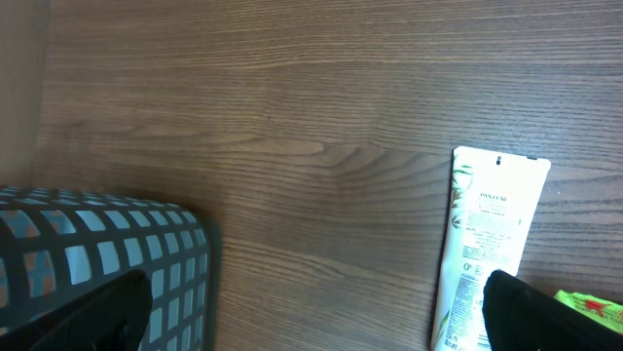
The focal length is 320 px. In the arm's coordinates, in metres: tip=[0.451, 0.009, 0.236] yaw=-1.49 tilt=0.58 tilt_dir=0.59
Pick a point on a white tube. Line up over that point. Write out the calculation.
White tube: pixel (498, 179)
Spot straight below the gripper: (382, 219)
Offset right in the image ≈ 0.103 m
Offset up in the image ≈ 0.040 m
Image right, in the arm's axes = (cos(yaw), sin(yaw)) = (cos(-1.49), sin(-1.49)) = (0.081, -0.997)
Image up, in the arm's axes = (-sin(yaw), cos(yaw)) = (0.997, 0.081)
Move = offset right × image right + offset up × image up = 0.103 × (0.081, -0.997) + 0.040 × (0.997, 0.081) = (0.048, -0.099) m
Goal = tip + move = (0.451, 0.009) + (0.048, -0.099) = (0.499, -0.090) m
Distance to move = √(0.048² + (-0.099)²) = 0.110 m
Lined up already (within 0.02 m)? 0.110 ≥ 0.02, so no
